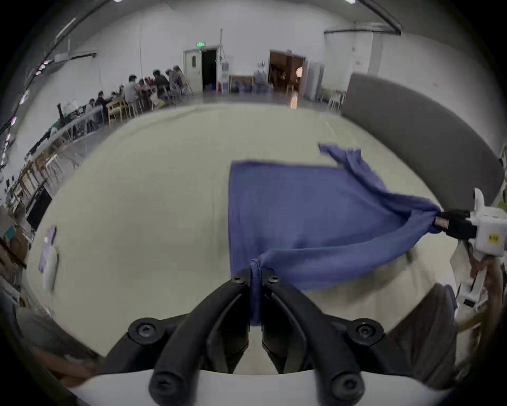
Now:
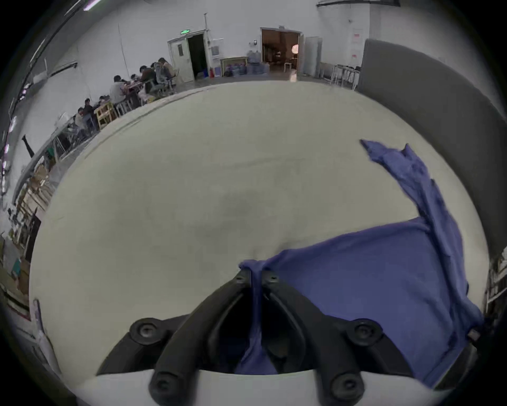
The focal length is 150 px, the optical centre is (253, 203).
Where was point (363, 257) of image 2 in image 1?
[299, 176]
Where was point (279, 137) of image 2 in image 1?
[269, 139]
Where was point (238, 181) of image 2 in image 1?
[248, 152]
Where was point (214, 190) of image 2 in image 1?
[237, 154]
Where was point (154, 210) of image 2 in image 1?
[206, 159]
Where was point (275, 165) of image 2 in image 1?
[265, 149]
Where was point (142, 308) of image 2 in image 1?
[199, 189]
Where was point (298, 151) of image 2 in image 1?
[277, 145]
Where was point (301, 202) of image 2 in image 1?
[274, 161]
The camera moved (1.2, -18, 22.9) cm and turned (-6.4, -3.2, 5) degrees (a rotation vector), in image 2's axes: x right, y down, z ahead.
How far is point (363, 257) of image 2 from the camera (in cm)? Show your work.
In image 1: (299, 176)
Lens distortion: too large to triangulate
Depth by eye ~ 12.6 cm
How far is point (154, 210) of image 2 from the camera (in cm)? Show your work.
In image 1: (206, 159)
Lens distortion: too large to triangulate
Depth by eye ~ 18.8 cm
